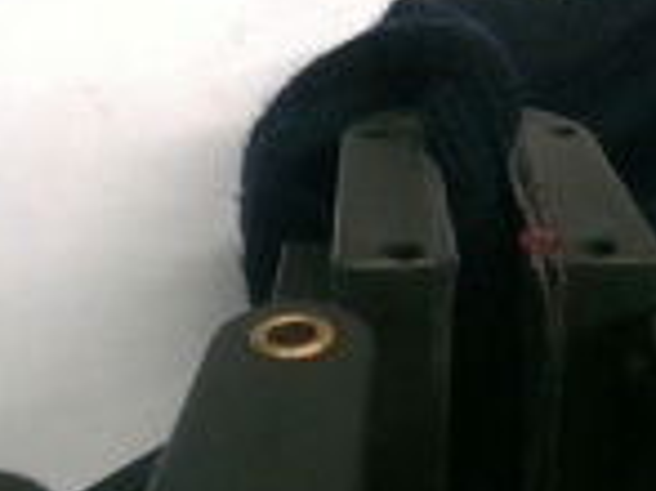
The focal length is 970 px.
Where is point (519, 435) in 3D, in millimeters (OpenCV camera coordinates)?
(18, 18, 92)

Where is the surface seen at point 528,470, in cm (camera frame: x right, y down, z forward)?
(1.9, 2.1, 8.9)

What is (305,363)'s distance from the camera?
7.5 cm

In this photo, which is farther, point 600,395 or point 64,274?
point 64,274

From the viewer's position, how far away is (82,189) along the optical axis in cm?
11.5

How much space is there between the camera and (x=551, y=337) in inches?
3.25

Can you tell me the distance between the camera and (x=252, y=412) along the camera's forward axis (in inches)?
2.72

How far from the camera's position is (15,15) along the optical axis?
0.127 meters

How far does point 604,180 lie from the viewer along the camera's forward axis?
97 millimetres

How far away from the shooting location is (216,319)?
0.360ft

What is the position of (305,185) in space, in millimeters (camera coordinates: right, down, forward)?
(-2, -7, 107)

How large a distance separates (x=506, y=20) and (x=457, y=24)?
0.021m

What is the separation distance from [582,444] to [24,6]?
0.292 feet

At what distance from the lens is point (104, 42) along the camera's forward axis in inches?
4.98

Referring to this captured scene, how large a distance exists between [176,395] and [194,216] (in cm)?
2.1

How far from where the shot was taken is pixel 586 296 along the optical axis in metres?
0.082

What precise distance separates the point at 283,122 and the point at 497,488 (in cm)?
4.6

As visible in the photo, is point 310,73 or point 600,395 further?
point 310,73

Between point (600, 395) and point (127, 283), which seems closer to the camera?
point (600, 395)

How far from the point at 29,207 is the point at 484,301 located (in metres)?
0.053

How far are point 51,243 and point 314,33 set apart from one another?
0.046 metres
